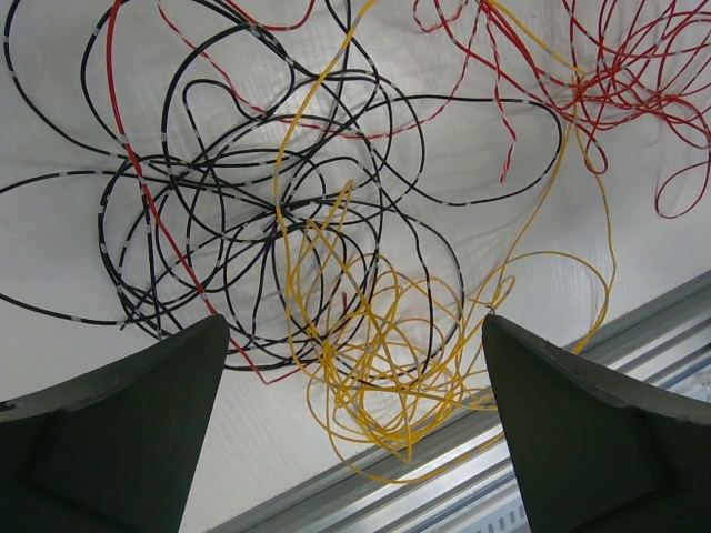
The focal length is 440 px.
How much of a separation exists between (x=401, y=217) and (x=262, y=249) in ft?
0.259

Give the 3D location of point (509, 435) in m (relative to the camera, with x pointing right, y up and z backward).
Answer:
(0.047, -0.045, -0.122)

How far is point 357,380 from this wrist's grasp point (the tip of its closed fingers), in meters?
0.133

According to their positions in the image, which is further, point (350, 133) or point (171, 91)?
point (350, 133)

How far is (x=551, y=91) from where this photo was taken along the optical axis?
245 millimetres

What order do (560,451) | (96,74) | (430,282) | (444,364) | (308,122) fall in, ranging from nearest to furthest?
(560,451) < (96,74) < (308,122) < (430,282) < (444,364)

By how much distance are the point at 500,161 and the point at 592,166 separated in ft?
0.239

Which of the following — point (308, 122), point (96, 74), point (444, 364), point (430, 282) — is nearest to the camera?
point (96, 74)

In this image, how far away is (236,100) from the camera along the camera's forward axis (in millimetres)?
197

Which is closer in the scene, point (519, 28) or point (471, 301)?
point (519, 28)

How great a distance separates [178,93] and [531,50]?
18.6 centimetres

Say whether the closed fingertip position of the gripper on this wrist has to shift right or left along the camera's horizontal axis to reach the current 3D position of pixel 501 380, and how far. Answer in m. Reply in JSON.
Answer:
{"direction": "right", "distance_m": 0.049}

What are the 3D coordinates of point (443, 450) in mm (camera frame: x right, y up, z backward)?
(76, -130, -324)

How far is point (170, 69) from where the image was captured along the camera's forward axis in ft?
0.608

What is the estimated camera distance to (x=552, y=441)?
94 millimetres

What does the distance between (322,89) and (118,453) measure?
7.00 inches

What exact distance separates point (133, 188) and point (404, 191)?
0.444 feet

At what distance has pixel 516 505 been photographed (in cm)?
37.4

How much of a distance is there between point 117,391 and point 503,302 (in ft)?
0.842

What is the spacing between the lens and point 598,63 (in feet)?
0.813

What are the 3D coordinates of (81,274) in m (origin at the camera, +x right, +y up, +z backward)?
(-0.122, 0.001, -0.204)

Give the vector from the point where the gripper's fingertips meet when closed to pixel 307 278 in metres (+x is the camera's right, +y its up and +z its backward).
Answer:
(-0.019, 0.017, -0.090)

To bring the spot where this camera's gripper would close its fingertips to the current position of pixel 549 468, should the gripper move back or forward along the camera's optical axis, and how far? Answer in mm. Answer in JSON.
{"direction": "back", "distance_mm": 54}

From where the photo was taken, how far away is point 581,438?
0.081 meters

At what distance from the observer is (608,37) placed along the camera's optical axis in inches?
9.60

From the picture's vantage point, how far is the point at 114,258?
8.08 inches

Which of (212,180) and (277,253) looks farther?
(277,253)
